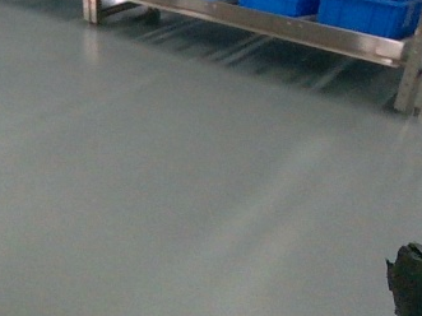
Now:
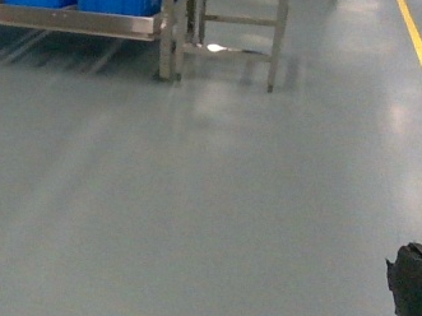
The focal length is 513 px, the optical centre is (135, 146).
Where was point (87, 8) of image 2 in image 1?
[327, 21]
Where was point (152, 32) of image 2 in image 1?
[398, 58]
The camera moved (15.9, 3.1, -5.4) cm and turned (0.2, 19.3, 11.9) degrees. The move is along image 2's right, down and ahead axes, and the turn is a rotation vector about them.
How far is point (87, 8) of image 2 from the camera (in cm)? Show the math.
Match in image 1: (327, 21)
Lens distortion: small
Corrected for the turn = (327, 21) rotated by (-0.2, -19.3, -11.9) degrees = (120, 12)
Disparity in x = 120 - 87 = 33 px
Pixels from centre = 120 - 135 = -15 px
Depth = (focal length * move right - pixels from centre * move ahead) / disparity = (513 * 15.9 - (-15) * (-5.4)) / 33 = (8156.7 - 81) / 33 = 8075.7 / 33 = 244.7 cm
